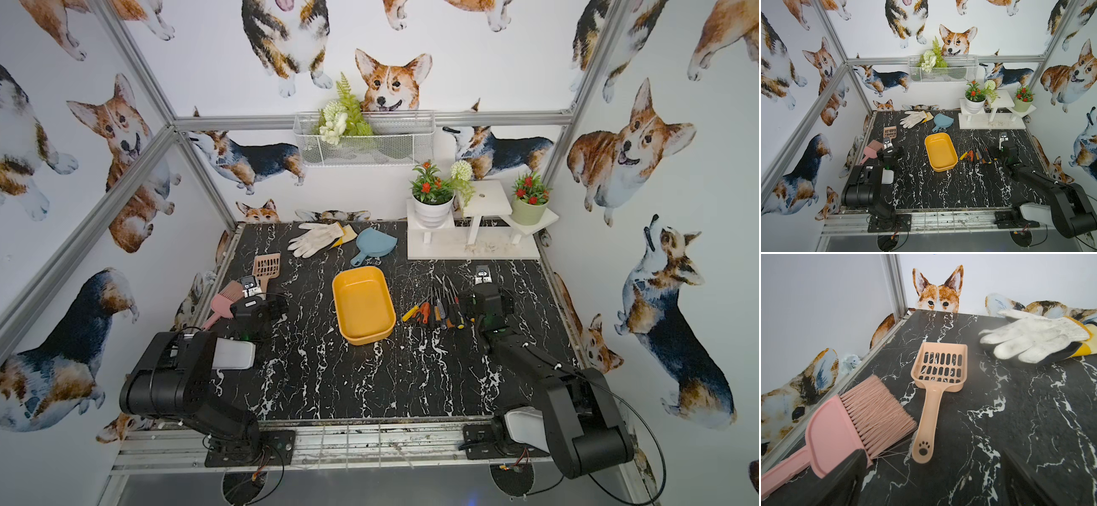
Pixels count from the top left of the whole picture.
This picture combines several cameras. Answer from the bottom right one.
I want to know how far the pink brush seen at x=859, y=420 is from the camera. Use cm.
About 19.4 cm from the camera.
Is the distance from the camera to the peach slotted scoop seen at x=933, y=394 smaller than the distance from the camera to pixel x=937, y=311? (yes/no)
Yes.
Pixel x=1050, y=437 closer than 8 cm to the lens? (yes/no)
No.
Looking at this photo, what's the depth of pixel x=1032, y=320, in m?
I'd say 0.280 m.
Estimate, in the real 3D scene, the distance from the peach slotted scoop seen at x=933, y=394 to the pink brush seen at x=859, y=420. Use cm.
Somewhere around 10.4 cm.
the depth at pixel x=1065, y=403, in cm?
I'd say 19.0 cm.
